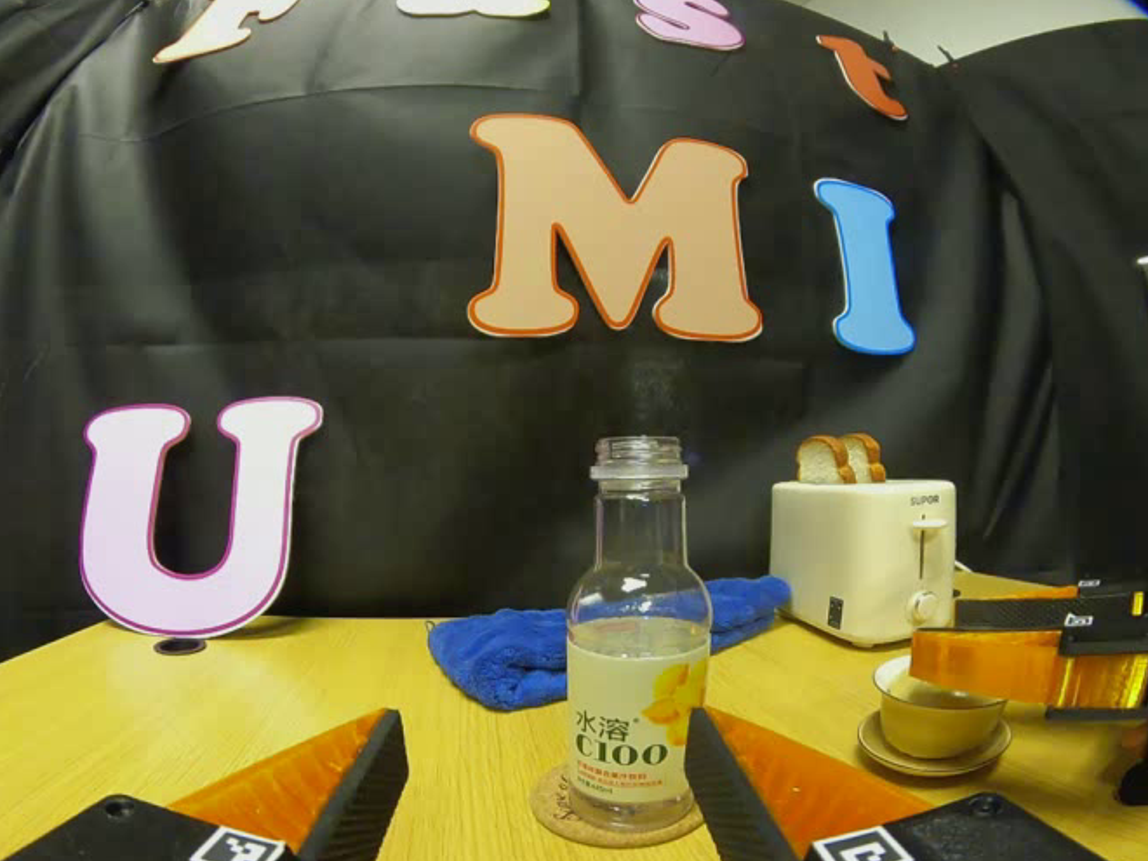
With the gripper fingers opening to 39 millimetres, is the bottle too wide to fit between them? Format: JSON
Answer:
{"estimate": true}
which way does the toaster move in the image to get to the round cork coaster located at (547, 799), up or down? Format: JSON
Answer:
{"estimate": "down"}
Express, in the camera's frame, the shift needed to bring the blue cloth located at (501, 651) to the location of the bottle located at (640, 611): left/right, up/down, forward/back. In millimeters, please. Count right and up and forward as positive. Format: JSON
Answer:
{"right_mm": 67, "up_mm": 85, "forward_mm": -181}
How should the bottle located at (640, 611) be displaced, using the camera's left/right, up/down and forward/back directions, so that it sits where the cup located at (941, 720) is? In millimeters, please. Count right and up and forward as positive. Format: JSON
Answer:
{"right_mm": 151, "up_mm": -74, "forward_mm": -9}
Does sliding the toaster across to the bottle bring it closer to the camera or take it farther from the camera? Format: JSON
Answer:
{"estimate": "closer"}
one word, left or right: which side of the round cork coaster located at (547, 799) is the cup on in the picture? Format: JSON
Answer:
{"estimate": "right"}
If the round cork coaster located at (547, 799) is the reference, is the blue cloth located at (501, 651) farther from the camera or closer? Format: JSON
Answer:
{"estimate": "farther"}
